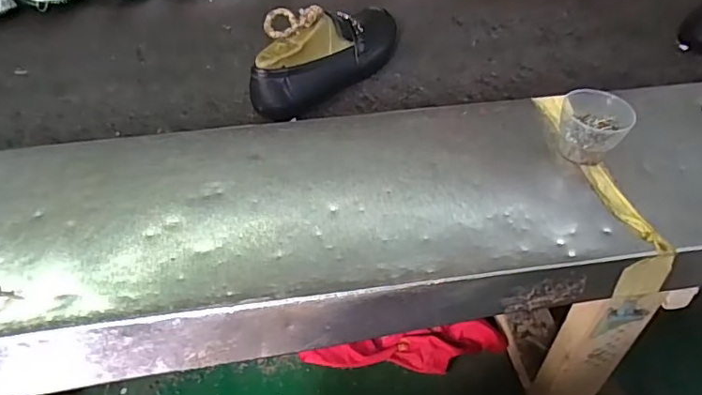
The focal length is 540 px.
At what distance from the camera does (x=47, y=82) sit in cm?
69.7

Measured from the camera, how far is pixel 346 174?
51.5cm

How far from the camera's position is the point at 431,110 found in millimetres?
600

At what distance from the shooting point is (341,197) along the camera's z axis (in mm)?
493

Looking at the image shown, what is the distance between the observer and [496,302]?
44.6cm

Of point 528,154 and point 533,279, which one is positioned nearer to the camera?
point 533,279

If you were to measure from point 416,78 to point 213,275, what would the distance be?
1.278 feet

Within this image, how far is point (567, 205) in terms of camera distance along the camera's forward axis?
0.485 m

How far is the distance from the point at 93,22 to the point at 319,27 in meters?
0.415

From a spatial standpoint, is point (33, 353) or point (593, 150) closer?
point (33, 353)

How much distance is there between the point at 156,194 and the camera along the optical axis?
0.495 m

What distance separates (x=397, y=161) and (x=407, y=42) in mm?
300

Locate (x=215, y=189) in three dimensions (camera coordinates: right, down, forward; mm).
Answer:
(-126, -8, 502)

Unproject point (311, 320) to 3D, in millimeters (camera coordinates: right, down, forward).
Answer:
(-31, 94, 418)

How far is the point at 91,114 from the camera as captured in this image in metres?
0.653

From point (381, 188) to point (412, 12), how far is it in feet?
1.414

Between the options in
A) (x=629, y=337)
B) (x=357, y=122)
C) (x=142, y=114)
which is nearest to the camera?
(x=357, y=122)

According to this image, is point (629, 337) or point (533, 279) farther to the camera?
point (629, 337)

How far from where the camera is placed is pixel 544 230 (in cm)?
46.2

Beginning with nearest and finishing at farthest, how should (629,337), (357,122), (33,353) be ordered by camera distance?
(33,353), (357,122), (629,337)

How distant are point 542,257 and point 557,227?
3.8 cm

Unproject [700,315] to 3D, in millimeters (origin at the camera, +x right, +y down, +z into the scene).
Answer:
(738, 250, 1152)

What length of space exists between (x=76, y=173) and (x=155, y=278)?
15.9cm
